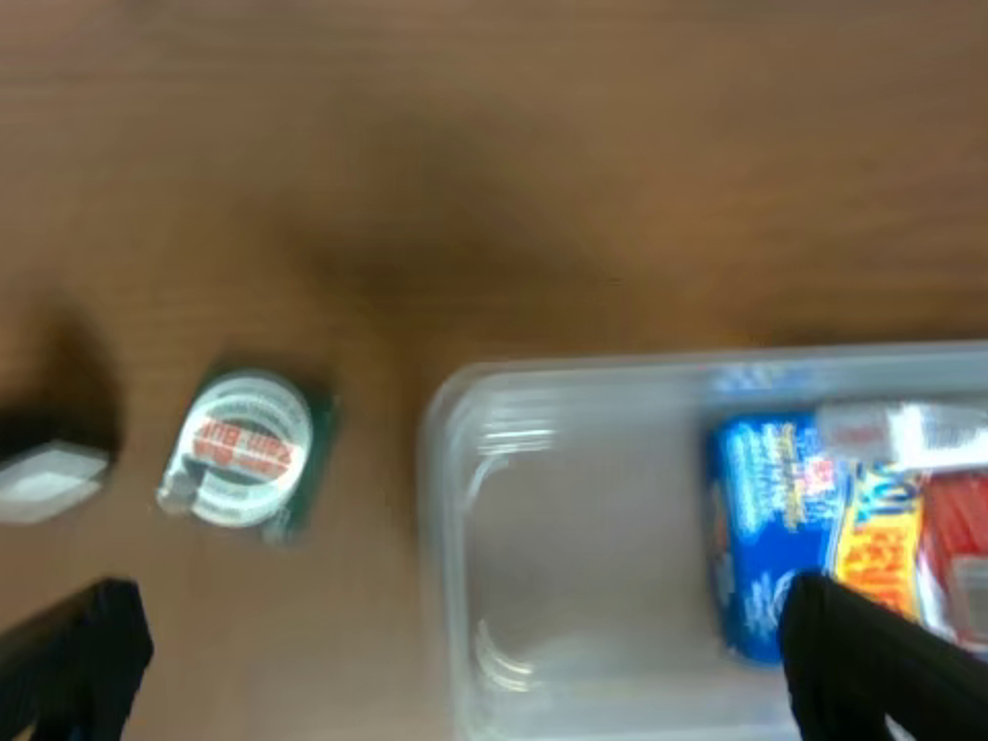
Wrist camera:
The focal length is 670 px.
- Would the horizontal pixel coordinate of the centre be smaller than that of the blue packet at <768, 540>?
a) yes b) no
- a
- A pointer held at the small round green-and-white packet at <248, 447> should indicate the blue packet at <768, 540>. Which way in the image does it aim horizontally, right or left?
a) right b) left
- a
